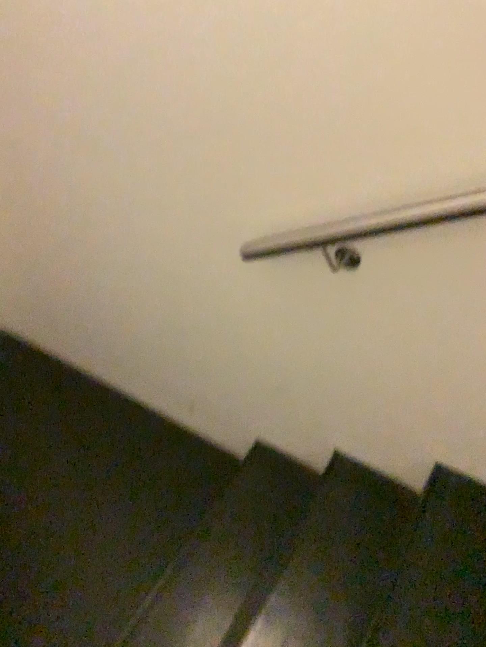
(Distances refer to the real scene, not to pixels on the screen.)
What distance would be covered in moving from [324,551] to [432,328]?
0.70 metres

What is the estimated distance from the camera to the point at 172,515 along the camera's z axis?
1882 millimetres

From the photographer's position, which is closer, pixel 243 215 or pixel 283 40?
pixel 283 40

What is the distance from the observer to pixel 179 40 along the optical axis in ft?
3.56

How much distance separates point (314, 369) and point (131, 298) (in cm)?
61

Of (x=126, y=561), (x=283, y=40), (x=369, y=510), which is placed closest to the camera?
(x=283, y=40)

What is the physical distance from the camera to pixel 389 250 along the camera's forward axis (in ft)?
3.70

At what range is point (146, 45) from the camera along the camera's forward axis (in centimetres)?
112

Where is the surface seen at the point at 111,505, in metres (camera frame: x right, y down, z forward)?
(-0.45, 0.66, 1.90)

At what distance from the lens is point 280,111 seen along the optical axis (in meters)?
1.05

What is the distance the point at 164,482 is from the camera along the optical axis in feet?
6.48

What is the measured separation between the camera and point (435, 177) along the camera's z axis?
0.95 meters

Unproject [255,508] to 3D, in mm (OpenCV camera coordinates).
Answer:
(43, 604, 1723)

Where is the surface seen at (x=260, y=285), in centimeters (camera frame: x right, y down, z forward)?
(5, -8, 135)

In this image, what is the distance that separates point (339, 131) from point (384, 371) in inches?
22.7

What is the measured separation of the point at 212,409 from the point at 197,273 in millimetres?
564

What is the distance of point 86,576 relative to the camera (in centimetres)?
172

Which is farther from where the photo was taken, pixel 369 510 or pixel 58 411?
pixel 58 411

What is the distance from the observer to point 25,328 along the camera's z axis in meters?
2.26

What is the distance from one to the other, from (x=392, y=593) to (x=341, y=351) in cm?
59

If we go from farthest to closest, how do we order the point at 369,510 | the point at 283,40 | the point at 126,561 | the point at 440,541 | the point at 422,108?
the point at 126,561, the point at 369,510, the point at 440,541, the point at 283,40, the point at 422,108

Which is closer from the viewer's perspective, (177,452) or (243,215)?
(243,215)

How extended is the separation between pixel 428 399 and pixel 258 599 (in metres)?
0.69
